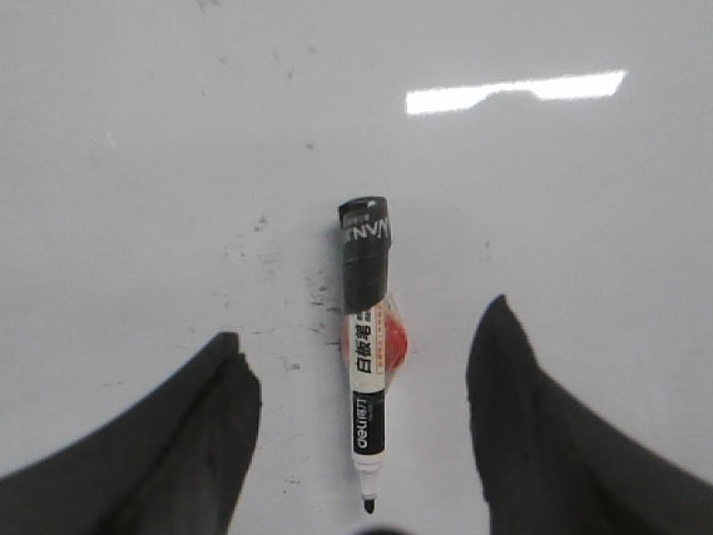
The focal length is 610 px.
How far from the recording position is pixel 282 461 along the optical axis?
0.314 meters

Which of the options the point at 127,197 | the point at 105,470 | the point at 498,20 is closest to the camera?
the point at 105,470

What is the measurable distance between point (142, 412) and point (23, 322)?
25.9 cm

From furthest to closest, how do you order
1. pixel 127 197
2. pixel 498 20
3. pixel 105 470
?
pixel 127 197
pixel 498 20
pixel 105 470

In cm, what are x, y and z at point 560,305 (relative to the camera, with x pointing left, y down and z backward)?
(-9.7, 1.8, -29.4)

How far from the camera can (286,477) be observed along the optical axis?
31.6 centimetres

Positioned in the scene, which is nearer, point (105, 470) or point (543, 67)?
point (105, 470)

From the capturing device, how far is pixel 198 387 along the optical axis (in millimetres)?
98

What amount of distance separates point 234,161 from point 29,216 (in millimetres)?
105

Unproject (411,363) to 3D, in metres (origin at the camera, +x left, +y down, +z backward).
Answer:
(-0.027, 0.047, -0.302)

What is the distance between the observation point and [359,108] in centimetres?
28.3

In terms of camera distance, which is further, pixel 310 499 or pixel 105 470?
pixel 310 499

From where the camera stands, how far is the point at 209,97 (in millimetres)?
287

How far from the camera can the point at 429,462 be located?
311 mm

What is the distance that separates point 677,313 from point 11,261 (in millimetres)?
321

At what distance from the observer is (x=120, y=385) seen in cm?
31.3

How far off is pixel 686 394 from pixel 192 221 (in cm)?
25.0

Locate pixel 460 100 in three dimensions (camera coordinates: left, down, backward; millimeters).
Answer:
(-48, -77, -281)

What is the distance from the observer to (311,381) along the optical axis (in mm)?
304

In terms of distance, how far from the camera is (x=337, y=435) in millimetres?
308

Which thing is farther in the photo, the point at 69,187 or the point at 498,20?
the point at 69,187

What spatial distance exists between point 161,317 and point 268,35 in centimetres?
14.5

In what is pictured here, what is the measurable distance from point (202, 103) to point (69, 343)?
137 millimetres
